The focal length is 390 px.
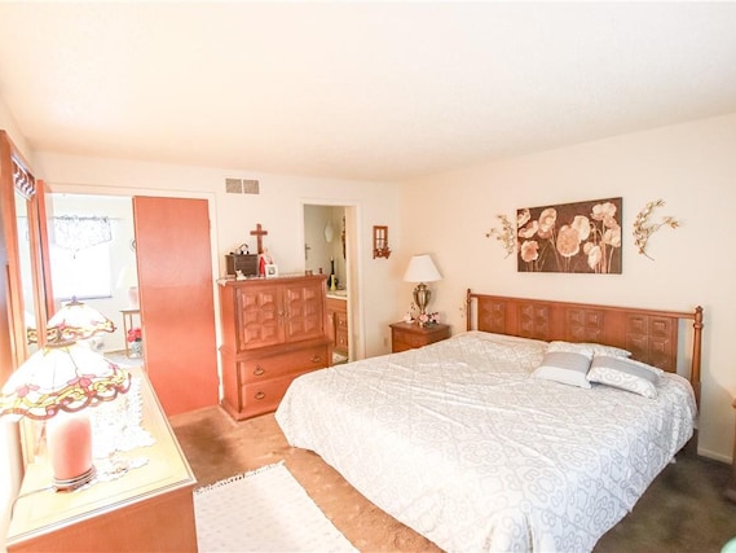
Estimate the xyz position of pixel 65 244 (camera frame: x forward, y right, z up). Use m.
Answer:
(5.29, -4.06, 0.43)

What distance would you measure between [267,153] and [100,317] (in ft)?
5.83

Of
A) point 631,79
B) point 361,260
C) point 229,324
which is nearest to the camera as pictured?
point 631,79

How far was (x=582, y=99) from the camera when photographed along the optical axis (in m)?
2.25

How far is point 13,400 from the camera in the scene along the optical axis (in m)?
1.18

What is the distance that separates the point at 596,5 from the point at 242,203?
3.37 m

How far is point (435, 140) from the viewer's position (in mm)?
3034

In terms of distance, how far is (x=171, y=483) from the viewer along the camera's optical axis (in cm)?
139

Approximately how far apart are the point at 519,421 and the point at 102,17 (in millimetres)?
2520

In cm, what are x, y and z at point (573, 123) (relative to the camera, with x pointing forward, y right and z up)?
(271, 141, 105)

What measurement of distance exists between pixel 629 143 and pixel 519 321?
172cm

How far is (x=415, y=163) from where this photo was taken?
3872 millimetres

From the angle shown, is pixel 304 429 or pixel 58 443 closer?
pixel 58 443

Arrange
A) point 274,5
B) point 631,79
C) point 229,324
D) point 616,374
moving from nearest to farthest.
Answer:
point 274,5
point 631,79
point 616,374
point 229,324

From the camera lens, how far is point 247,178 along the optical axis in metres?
4.03

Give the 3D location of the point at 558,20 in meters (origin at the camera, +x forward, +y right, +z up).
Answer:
(1.44, 0.69, 0.93)

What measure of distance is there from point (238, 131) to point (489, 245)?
2.62 meters

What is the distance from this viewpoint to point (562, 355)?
2840 millimetres

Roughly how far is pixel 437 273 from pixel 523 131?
189 cm

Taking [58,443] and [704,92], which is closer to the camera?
[58,443]

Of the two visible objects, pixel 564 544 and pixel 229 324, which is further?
pixel 229 324

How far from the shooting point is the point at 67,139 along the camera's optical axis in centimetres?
276

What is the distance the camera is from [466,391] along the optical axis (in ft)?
8.47
